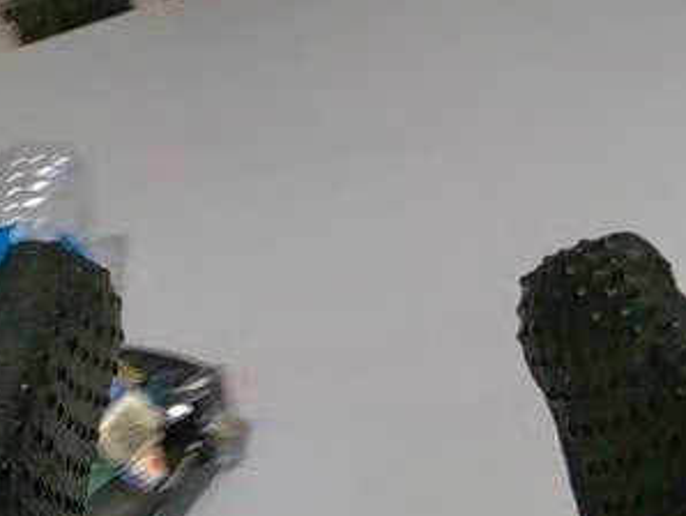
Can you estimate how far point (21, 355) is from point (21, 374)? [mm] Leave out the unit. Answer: 3
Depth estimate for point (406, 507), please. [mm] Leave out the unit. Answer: 248
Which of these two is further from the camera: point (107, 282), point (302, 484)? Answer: point (302, 484)
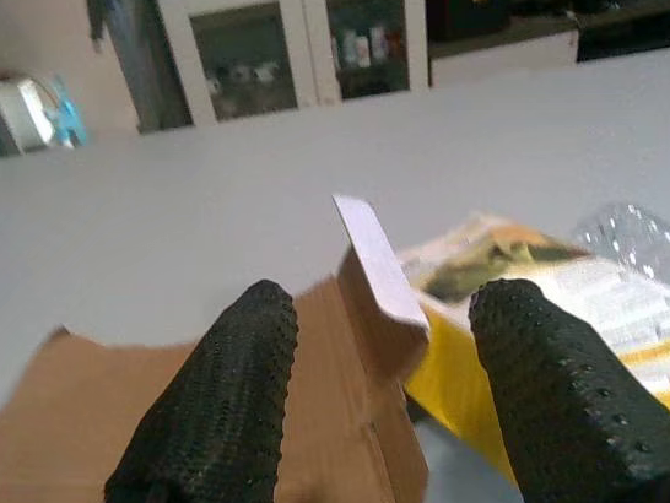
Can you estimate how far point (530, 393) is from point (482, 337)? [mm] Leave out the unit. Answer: 22
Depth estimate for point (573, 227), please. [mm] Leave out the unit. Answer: 301
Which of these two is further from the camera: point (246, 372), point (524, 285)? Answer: point (524, 285)
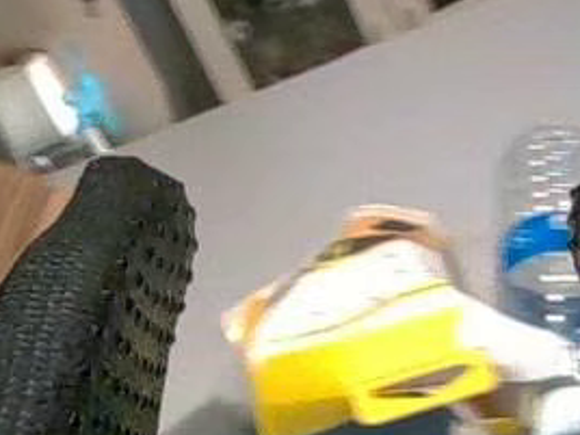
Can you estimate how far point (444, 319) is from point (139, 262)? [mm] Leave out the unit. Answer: 217
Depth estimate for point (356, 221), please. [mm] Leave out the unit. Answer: 398
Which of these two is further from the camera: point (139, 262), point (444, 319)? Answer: point (444, 319)
